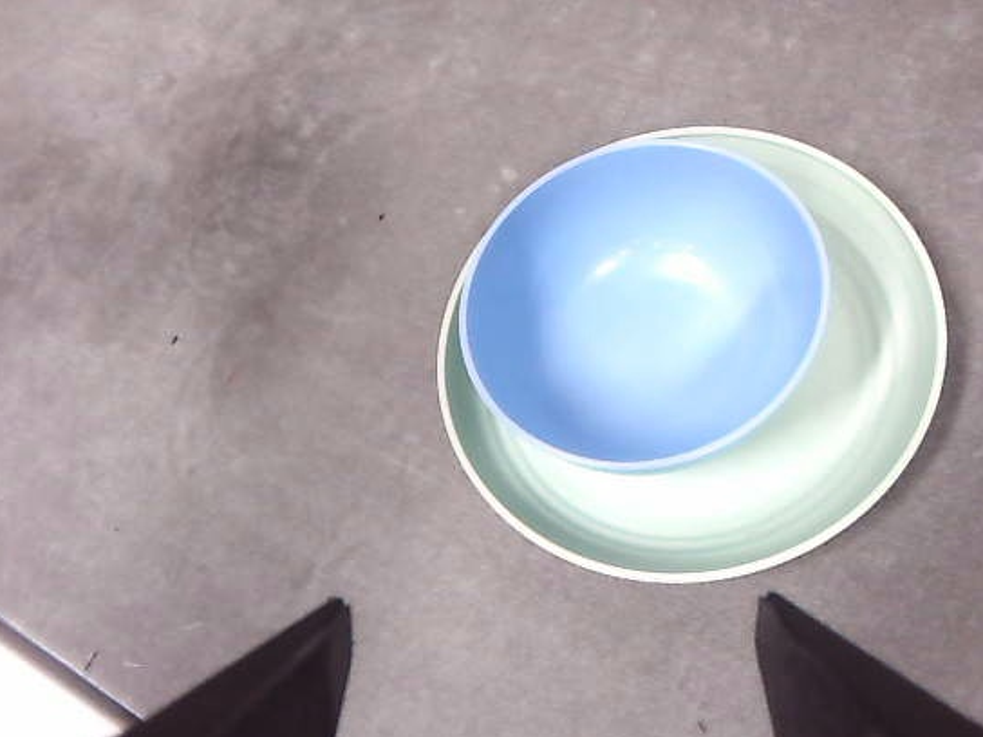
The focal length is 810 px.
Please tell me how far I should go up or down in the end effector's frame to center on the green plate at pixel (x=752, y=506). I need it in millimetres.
In the gripper's own frame, the vertical correction needed to align with the green plate at pixel (x=752, y=506) is 73 mm down.
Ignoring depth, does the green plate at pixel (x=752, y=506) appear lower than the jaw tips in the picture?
No.
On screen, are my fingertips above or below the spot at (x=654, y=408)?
In the image, the fingertips are below the spot at (x=654, y=408).
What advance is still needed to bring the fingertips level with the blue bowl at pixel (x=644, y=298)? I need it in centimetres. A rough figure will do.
Measured along the approach axis, the fingertips are short of the blue bowl at pixel (x=644, y=298) by 26 cm.
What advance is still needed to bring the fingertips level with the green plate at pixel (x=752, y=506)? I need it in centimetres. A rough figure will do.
Measured along the approach axis, the fingertips are short of the green plate at pixel (x=752, y=506) by 18 cm.
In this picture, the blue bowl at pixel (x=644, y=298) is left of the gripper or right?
The blue bowl at pixel (x=644, y=298) is positioned to the gripper's right.
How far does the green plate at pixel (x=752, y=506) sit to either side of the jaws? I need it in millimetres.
Taken left-right from the claw, the green plate at pixel (x=752, y=506) is located 78 mm to the right.
